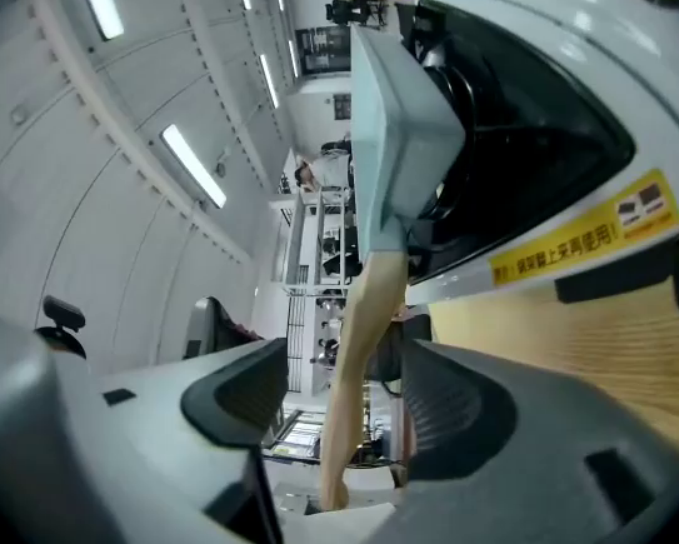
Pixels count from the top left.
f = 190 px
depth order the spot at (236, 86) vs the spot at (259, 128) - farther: spot at (259, 128)
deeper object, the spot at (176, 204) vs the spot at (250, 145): spot at (250, 145)
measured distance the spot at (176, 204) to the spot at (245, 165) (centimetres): 198
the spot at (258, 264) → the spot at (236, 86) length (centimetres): 347
